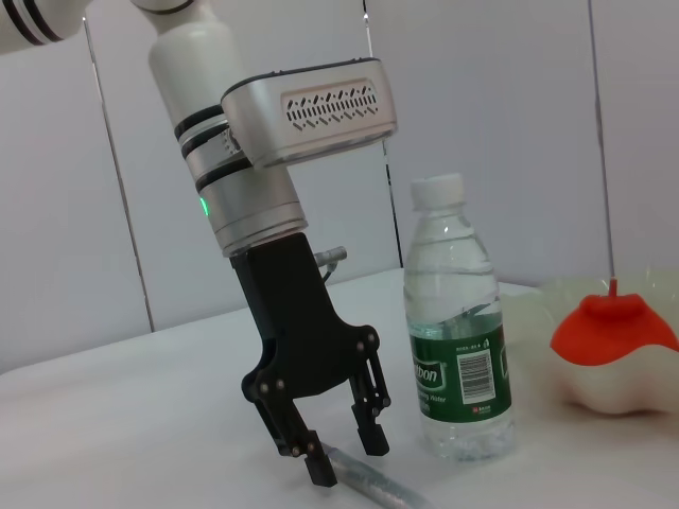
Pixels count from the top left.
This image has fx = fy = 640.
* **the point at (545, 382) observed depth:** 17.7in
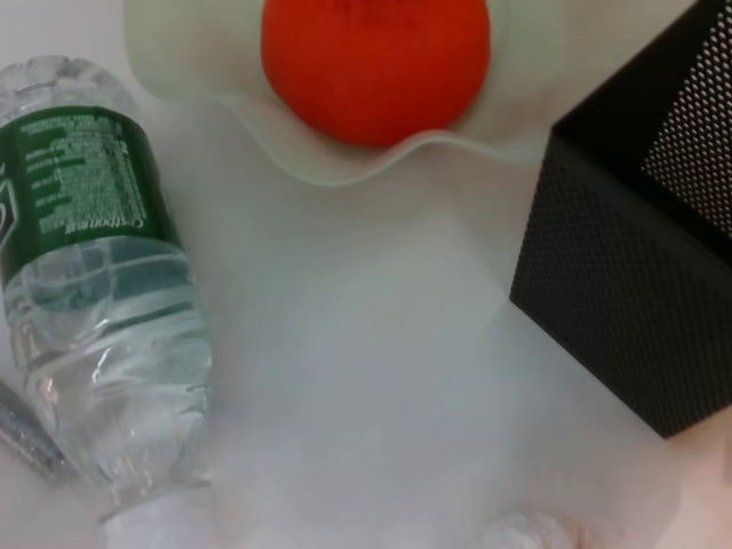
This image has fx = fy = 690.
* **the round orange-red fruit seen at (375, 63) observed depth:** 9.6in
